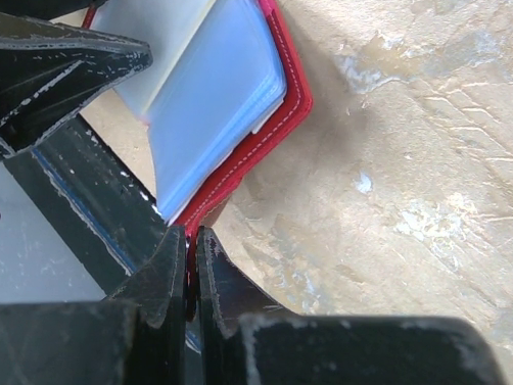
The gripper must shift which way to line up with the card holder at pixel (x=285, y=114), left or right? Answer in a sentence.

In the photo, the card holder at pixel (x=285, y=114) is found to the right of the gripper.

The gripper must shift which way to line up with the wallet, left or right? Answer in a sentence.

In the photo, the wallet is found to the right of the gripper.

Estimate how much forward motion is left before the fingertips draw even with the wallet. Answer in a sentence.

The forward distance from the fingertips along the approach axis to the wallet is 5.6 centimetres.

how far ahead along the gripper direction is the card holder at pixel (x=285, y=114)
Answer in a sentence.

Depth-wise, along the approach, the card holder at pixel (x=285, y=114) lies in front of the fingers by 2.8 centimetres.

